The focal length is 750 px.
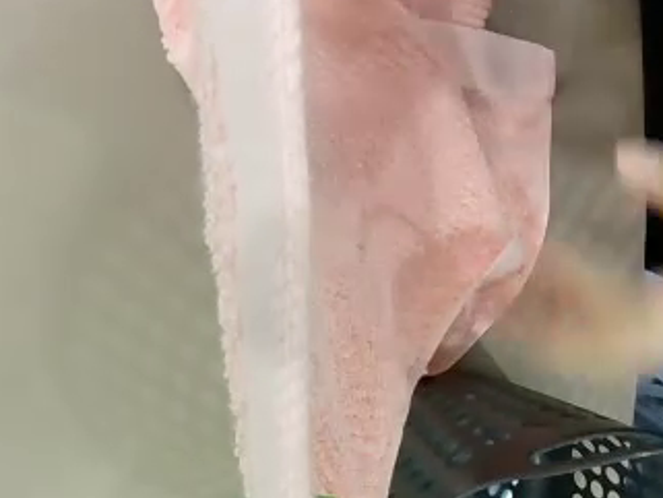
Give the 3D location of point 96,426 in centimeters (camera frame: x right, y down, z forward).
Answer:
(-16.5, 12.3, 49.3)

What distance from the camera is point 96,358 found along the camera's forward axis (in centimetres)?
48.8

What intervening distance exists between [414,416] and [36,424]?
26.1cm

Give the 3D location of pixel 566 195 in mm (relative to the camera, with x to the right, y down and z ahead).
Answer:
(181, -44, 555)

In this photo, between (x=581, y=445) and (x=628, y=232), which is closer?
(x=581, y=445)

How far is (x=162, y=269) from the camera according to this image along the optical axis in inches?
19.35

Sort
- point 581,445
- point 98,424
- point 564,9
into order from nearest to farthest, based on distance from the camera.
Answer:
1. point 581,445
2. point 98,424
3. point 564,9

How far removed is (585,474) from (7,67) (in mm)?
511

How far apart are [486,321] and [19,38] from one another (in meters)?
0.38

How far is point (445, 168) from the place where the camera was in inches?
17.73

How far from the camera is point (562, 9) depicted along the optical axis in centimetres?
53.8

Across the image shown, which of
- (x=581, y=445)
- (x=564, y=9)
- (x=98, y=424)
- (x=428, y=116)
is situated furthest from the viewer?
(x=564, y=9)

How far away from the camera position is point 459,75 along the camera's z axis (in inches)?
20.19

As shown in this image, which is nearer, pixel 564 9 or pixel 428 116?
pixel 428 116

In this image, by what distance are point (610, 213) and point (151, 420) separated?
0.39 metres

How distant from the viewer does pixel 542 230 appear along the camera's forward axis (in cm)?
54.9

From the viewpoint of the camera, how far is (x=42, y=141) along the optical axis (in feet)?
1.52

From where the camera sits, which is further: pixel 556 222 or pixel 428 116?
pixel 556 222

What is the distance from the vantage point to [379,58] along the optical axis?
439 mm

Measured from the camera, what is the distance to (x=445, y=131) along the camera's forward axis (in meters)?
0.45

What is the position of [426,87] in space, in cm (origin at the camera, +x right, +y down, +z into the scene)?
(5.9, -10.1, 45.6)

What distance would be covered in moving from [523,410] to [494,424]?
0.085 feet

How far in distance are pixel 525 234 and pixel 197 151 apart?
24.5cm
